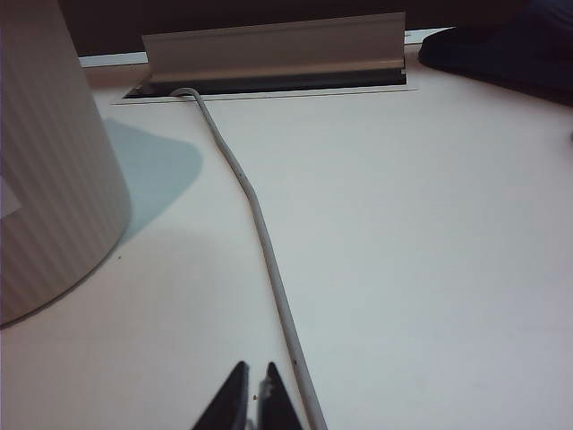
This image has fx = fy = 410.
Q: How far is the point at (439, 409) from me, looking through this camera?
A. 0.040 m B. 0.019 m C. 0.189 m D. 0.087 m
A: C
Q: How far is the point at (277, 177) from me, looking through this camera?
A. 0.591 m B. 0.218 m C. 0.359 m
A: C
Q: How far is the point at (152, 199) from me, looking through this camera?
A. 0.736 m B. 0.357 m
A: B
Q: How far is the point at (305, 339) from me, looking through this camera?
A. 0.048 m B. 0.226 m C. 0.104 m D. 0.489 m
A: B
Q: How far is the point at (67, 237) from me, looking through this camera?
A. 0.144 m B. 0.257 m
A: B
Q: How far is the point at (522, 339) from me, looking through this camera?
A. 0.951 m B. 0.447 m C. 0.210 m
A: C
